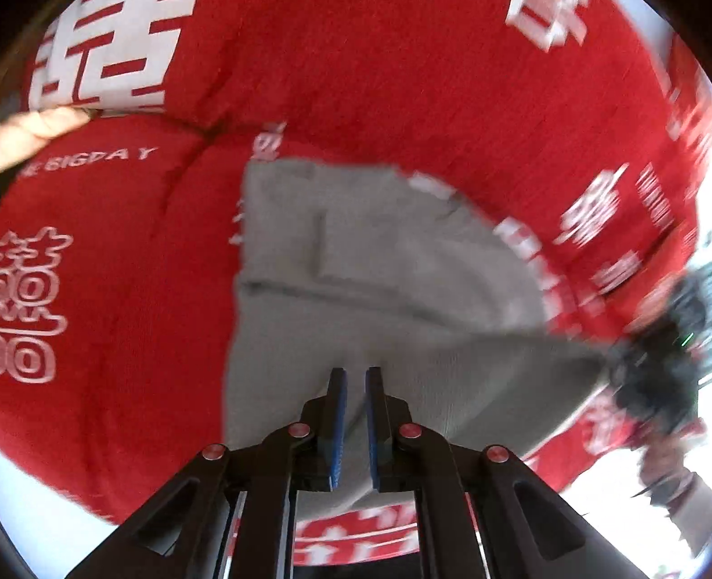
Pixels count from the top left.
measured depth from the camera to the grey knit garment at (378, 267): 288 millimetres
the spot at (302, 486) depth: 63 millimetres
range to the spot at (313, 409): 91 millimetres
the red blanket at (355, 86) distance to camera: 290 millimetres
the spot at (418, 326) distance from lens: 273 millimetres
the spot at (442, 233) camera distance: 357 millimetres
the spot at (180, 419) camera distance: 178 millimetres
